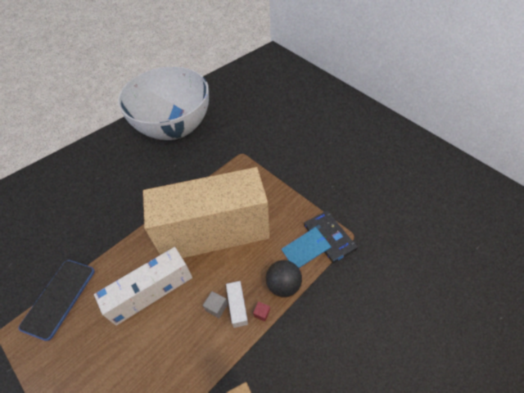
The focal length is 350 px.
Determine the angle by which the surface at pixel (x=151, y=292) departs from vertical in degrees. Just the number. 0
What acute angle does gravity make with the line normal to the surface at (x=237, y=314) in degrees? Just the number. 0
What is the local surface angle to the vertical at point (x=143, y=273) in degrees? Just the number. 90
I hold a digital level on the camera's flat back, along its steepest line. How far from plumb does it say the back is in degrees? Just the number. 54
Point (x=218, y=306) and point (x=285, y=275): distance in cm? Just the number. 13
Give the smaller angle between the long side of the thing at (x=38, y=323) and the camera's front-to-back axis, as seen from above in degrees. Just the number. 21
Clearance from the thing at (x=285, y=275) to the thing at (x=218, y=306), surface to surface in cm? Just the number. 8
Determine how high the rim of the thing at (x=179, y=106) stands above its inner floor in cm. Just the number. 11
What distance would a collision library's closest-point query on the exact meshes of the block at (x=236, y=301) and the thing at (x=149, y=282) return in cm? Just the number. 7
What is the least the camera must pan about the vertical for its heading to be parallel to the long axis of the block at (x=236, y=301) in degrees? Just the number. 9
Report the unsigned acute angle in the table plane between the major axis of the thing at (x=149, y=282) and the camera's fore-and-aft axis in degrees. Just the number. 58
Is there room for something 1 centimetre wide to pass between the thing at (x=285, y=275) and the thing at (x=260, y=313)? Yes
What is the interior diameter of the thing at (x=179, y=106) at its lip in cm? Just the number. 21
